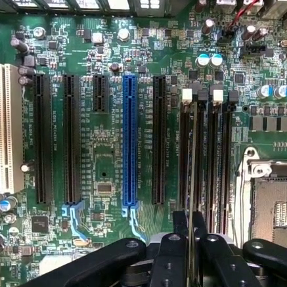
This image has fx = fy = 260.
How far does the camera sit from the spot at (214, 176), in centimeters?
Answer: 18.4 centimeters
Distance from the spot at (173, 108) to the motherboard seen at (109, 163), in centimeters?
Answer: 6.1 centimeters
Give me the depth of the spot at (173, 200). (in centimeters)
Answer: 19.0 centimeters
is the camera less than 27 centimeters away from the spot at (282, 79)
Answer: yes
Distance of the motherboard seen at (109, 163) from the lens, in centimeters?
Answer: 19.1 centimeters
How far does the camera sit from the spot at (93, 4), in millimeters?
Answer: 174 millimeters
